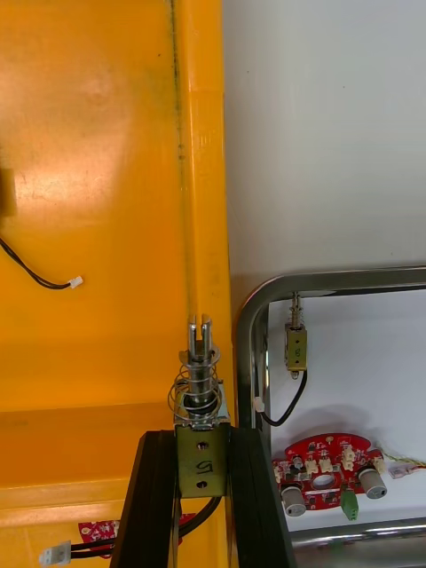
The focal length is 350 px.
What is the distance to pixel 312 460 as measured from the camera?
0.866 feet

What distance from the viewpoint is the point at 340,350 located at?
257 millimetres

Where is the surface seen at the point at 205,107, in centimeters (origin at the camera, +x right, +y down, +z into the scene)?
(0.0, -7.4, 15.4)

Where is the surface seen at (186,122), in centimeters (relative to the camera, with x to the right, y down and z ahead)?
(-0.8, -6.9, 15.8)

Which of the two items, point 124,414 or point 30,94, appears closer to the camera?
point 30,94

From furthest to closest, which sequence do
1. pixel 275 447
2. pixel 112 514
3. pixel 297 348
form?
1. pixel 275 447
2. pixel 297 348
3. pixel 112 514

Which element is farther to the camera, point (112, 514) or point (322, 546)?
point (322, 546)

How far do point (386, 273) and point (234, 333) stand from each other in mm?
103

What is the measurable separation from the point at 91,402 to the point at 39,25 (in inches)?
9.63

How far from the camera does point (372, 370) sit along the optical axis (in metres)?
0.262

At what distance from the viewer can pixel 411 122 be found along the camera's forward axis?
22.4 cm

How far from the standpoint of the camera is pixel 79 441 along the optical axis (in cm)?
22.5

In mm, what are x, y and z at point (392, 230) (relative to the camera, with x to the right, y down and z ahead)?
(130, -31, 239)

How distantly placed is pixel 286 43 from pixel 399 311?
0.196m

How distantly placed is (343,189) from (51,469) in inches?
9.94

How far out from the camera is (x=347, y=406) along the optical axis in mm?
268

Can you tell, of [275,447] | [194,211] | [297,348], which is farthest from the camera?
[275,447]

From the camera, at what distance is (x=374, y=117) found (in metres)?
0.222

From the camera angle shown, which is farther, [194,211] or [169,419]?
[169,419]

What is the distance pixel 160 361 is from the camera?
0.826 ft

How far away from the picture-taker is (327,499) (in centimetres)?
28.7

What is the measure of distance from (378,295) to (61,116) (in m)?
0.242

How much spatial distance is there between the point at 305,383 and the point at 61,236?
20.3cm
